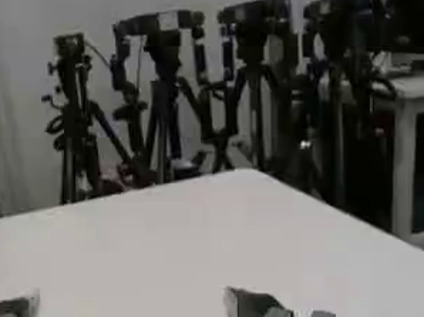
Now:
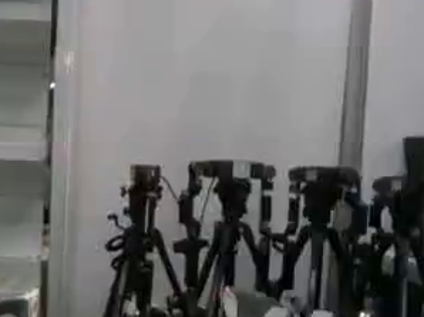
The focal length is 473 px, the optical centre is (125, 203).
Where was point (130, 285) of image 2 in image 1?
[77, 162]
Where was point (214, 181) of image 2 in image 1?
[142, 39]
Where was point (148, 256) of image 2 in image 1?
[90, 130]
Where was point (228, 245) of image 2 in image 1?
[167, 104]
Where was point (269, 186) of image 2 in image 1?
[200, 34]
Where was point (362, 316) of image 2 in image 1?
[303, 144]
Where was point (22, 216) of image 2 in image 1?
out of view
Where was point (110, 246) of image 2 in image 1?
[51, 129]
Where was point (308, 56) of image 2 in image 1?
out of view
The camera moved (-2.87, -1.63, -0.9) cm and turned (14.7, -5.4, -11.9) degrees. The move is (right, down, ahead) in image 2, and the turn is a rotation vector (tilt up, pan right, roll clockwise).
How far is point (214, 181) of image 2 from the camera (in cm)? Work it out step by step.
In image 1: (142, 39)
Lens distortion: small
With the camera's turn undone = (142, 39) rotated by (-14.7, 5.4, 11.9) degrees = (205, 176)
Shift in x = 205 − 214 = -9 px, too small to triangulate
Estimated depth ≈ 141.5 cm
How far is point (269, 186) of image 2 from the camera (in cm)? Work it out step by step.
In image 1: (200, 34)
Lens distortion: small
With the camera's turn undone = (200, 34) rotated by (-14.7, 5.4, 11.9) degrees = (262, 182)
Shift in x = 262 − 269 = -7 px, too small to triangulate
Estimated depth ≈ 145.0 cm
